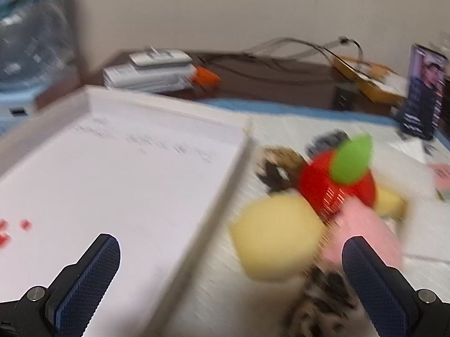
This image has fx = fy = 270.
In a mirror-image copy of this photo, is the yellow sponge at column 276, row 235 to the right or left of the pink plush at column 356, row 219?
Right

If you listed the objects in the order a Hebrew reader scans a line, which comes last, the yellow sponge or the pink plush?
The yellow sponge

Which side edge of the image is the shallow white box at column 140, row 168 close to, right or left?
Left

